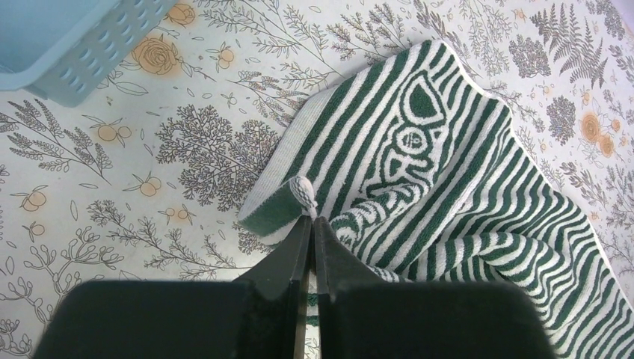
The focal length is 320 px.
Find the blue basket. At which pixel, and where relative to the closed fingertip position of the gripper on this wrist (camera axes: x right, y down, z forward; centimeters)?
(68, 44), offset (-11.4, -8.4, 0.0)

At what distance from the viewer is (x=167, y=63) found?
24.0 centimetres

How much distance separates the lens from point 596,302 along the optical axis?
399 millimetres

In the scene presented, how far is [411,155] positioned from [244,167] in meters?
0.159

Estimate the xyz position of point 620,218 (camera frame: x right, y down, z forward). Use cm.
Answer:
(42.4, 5.0, 44.7)

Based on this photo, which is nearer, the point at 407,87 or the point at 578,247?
the point at 407,87

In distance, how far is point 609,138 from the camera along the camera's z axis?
0.444 m

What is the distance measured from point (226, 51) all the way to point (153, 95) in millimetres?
66

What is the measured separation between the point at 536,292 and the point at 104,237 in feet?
1.262

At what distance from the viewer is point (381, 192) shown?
29.8 cm

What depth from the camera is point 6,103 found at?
0.672ft

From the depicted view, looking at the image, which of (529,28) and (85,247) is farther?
(529,28)

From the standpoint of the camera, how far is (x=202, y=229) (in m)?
0.246

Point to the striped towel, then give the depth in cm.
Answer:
[448,187], 30.9 cm

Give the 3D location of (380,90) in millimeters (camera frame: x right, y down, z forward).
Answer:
(56, -81, 286)

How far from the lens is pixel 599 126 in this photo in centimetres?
43.5

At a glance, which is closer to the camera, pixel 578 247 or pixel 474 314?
pixel 474 314

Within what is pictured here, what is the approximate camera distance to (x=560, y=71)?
0.409 meters

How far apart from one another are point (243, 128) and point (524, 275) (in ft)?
0.983
